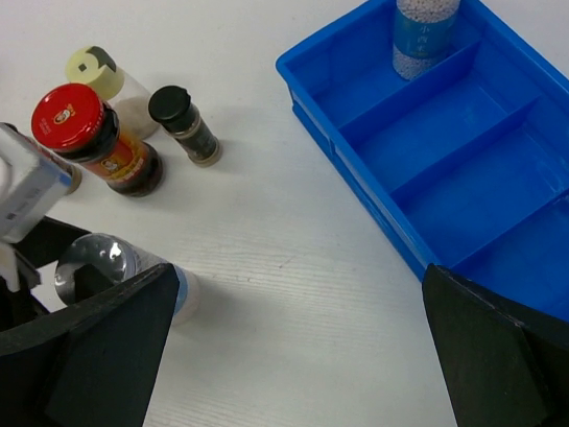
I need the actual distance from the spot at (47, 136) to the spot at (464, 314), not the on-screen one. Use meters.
about 0.370 m
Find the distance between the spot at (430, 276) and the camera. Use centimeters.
about 13.8 cm
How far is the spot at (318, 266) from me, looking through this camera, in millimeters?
about 416 mm
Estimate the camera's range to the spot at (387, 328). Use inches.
about 15.2 in
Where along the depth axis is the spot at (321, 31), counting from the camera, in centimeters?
about 40.7 cm
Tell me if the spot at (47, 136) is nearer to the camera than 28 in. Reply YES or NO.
YES
